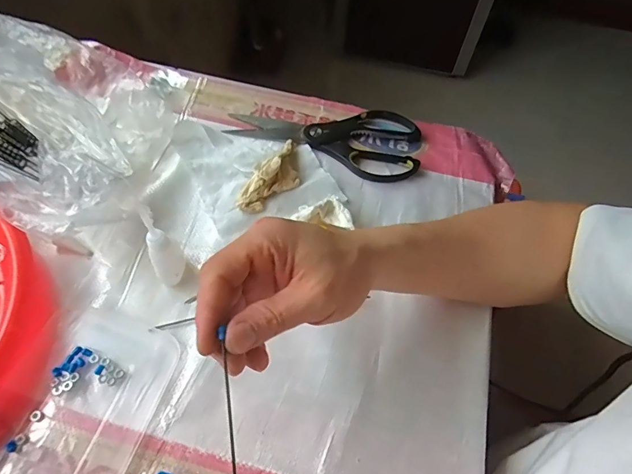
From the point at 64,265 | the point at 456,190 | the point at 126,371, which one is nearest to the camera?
the point at 126,371

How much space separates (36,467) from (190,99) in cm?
39.7

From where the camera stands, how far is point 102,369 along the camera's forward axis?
1.109 feet

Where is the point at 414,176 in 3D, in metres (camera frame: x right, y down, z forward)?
(0.109, -0.067, 0.462)

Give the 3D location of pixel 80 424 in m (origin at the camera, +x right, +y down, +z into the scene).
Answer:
(-0.179, 0.143, 0.322)

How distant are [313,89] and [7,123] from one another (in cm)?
175.3

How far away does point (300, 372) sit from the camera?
350mm

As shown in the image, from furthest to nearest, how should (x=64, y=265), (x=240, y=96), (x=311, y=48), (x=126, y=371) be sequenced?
(x=311, y=48)
(x=240, y=96)
(x=64, y=265)
(x=126, y=371)

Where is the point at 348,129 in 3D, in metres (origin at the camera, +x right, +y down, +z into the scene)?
(0.039, -0.126, 0.491)

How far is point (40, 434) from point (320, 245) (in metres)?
0.26

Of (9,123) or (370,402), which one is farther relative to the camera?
(9,123)

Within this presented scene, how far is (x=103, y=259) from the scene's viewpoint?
0.40m

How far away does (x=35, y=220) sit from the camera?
363 mm

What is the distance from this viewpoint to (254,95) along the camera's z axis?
523 millimetres

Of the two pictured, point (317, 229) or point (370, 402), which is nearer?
point (317, 229)

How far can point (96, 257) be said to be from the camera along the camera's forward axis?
397 millimetres

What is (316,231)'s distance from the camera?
0.871 ft

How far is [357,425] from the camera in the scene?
0.33 m

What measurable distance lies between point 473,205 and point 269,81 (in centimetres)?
168.0

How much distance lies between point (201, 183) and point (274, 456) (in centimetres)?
26.8

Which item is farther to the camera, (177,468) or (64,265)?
(64,265)

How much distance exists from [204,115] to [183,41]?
998mm

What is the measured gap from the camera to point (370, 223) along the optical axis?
43.0 centimetres
